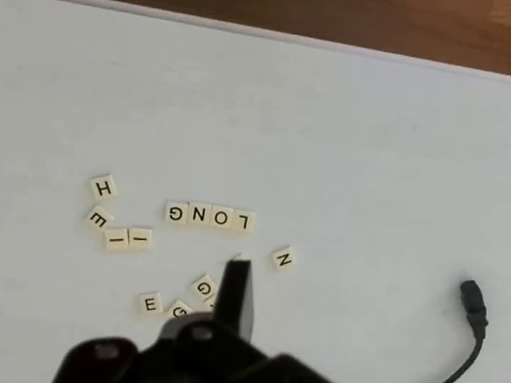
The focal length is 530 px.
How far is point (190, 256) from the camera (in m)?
0.467
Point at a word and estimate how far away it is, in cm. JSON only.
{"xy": [196, 214], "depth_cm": 45.6}
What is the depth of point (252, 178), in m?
0.453
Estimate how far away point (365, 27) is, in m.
1.034
